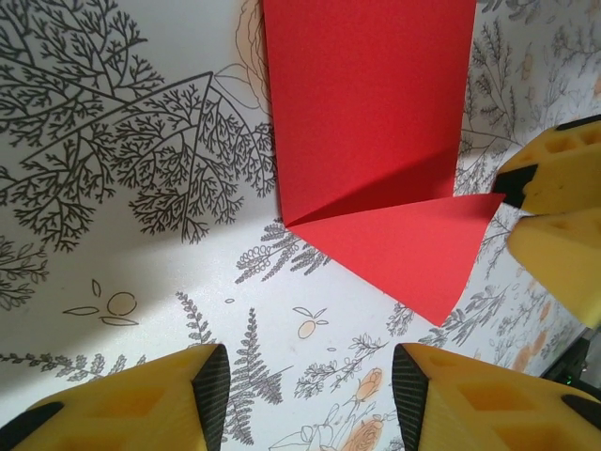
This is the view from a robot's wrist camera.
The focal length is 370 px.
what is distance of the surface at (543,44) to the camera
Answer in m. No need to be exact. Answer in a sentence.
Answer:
In this image, the depth of the surface at (543,44) is roughly 0.21 meters.
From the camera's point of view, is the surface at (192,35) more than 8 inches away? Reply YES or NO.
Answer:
NO
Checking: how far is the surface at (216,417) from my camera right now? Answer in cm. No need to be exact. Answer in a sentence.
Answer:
The distance from the camera to the surface at (216,417) is 8 centimeters.
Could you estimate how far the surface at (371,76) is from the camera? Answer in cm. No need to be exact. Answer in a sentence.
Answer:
The range from the camera to the surface at (371,76) is 13 centimeters.
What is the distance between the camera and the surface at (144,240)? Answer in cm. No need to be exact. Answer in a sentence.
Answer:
The distance between the lens and the surface at (144,240) is 10 centimeters.
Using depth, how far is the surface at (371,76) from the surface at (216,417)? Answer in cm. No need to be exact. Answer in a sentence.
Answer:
The 3D distance between the surface at (371,76) and the surface at (216,417) comes to 12 centimeters.
